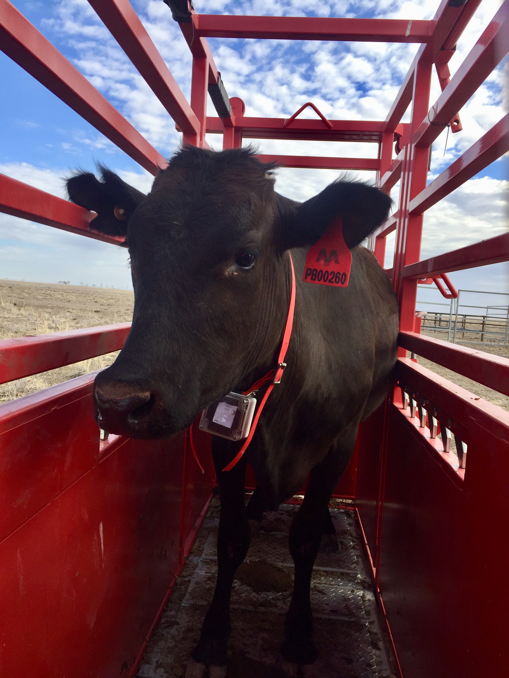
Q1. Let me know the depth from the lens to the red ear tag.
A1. 77.8 centimetres

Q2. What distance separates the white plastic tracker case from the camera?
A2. 74.7 centimetres

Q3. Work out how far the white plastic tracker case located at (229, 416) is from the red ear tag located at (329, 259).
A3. 27.6 centimetres

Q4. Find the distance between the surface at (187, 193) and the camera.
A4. 65.7 centimetres

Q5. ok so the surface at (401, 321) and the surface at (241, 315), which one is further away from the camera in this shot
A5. the surface at (401, 321)

